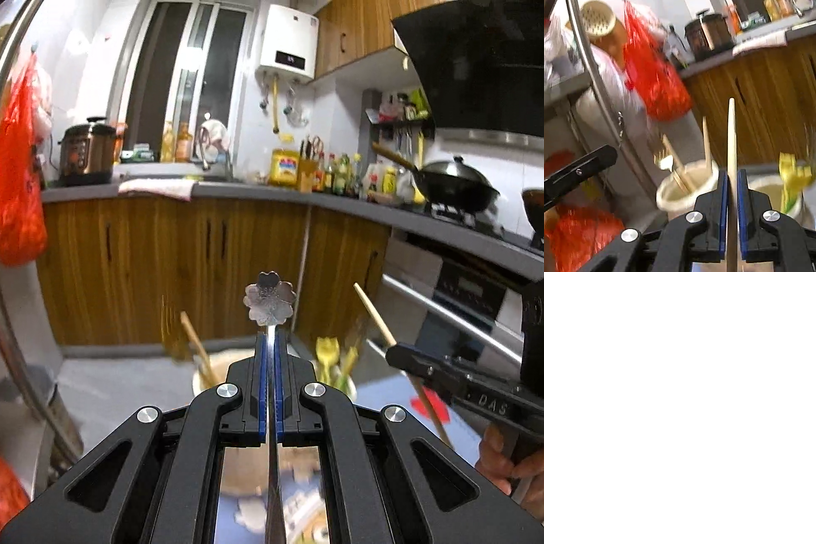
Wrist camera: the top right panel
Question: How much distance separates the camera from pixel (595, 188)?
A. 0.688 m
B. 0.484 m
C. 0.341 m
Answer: A

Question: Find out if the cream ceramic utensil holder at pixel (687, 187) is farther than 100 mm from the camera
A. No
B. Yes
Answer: B

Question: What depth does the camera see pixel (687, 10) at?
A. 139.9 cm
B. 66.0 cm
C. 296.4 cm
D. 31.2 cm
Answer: A

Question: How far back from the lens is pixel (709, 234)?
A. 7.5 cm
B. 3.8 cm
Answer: A

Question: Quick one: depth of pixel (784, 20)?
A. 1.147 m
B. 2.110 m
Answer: A

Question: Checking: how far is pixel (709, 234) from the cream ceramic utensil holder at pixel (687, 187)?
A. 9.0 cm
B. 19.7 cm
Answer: B

